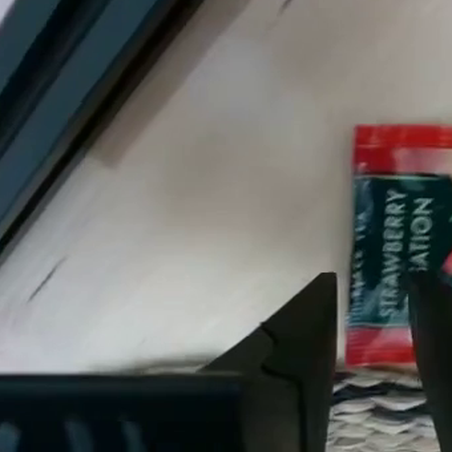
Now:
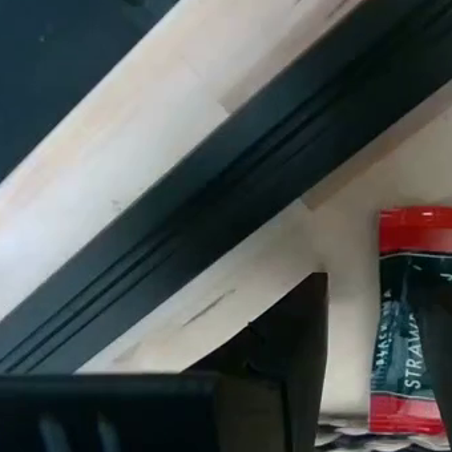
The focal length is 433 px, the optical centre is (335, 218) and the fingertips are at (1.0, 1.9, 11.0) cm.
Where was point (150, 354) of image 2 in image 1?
[7, 333]
